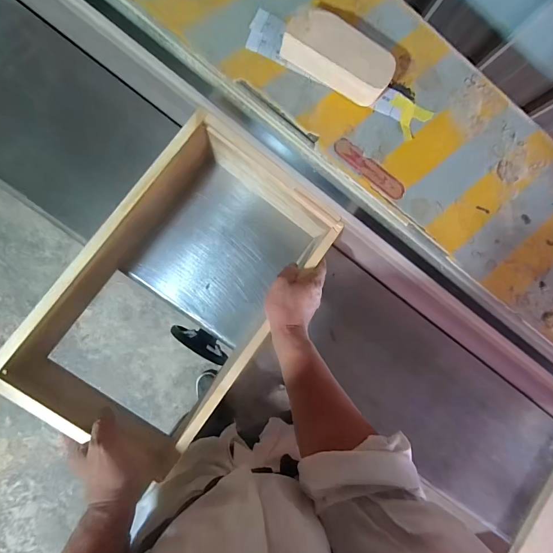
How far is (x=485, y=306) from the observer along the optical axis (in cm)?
42.2

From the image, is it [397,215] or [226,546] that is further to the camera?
[397,215]

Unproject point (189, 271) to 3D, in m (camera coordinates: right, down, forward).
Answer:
(-0.149, -0.008, 0.546)

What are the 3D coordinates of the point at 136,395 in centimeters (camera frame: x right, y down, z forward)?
(-56.8, 48.4, 127.6)

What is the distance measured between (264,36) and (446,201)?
285 millimetres

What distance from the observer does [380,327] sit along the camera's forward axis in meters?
0.594

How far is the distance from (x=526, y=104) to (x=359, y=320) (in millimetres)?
988

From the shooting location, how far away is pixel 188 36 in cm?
35.1

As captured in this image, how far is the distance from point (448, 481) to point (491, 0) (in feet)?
3.915

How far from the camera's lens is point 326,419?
0.343 metres

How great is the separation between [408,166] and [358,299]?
0.888ft

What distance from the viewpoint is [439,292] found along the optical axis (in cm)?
47.9

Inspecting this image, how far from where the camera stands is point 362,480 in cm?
29.6

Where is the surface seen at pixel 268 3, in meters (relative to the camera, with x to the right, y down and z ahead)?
(-0.009, -0.307, 0.368)

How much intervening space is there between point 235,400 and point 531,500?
103.0 centimetres

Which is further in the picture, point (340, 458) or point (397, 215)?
point (397, 215)

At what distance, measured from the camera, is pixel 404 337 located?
0.591m

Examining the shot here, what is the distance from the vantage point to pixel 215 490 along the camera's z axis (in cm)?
34.3

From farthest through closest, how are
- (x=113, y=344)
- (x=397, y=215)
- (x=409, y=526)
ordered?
(x=113, y=344) > (x=397, y=215) > (x=409, y=526)

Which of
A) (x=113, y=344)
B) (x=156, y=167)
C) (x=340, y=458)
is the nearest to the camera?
(x=340, y=458)

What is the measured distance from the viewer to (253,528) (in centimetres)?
27.9

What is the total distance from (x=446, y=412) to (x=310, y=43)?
2.102 ft

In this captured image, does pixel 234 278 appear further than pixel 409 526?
Yes
